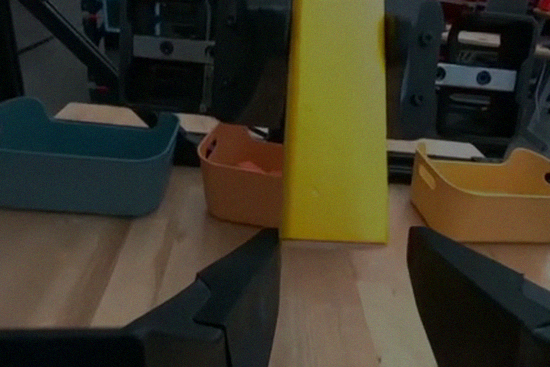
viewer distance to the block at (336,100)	11.4 centimeters
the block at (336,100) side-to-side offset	left: 0.2 centimeters
